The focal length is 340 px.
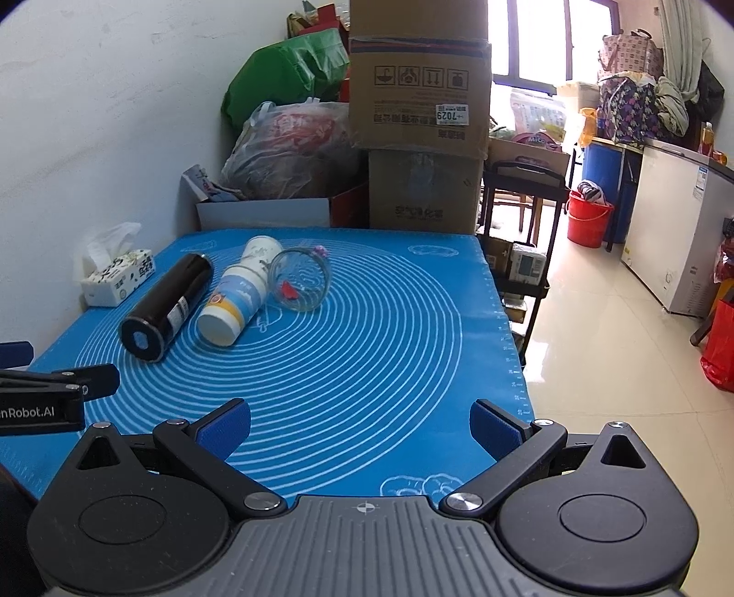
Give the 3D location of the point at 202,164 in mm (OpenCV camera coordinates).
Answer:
(-454, -430, 791)

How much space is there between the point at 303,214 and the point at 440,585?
2.457 ft

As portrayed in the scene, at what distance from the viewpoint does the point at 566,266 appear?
1688mm

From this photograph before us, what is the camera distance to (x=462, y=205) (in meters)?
0.701

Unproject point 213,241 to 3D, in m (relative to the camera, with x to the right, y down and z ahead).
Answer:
(-0.352, -0.181, 0.706)

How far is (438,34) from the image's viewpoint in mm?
438

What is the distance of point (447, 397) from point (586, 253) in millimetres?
2118

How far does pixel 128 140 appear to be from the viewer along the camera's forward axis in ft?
1.679

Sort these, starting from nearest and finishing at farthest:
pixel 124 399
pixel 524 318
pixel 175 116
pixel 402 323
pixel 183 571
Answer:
pixel 183 571, pixel 124 399, pixel 402 323, pixel 175 116, pixel 524 318

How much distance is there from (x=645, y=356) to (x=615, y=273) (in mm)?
817

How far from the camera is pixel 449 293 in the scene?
19.19 inches

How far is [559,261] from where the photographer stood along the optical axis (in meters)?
1.744

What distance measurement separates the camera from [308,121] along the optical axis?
2.320 feet

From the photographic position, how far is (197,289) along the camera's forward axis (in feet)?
1.460

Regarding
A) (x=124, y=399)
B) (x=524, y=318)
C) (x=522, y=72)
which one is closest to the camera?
(x=124, y=399)

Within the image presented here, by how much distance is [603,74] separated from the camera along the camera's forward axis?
61.25 inches

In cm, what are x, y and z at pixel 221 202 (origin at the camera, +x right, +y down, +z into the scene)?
(-35.6, -28.8, 74.2)

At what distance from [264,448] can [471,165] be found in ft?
2.146

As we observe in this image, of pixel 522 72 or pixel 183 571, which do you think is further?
pixel 522 72

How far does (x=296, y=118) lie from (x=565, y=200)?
0.663 metres

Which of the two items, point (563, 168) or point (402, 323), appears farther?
point (563, 168)

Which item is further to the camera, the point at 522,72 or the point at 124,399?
the point at 522,72

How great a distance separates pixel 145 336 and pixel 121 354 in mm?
83
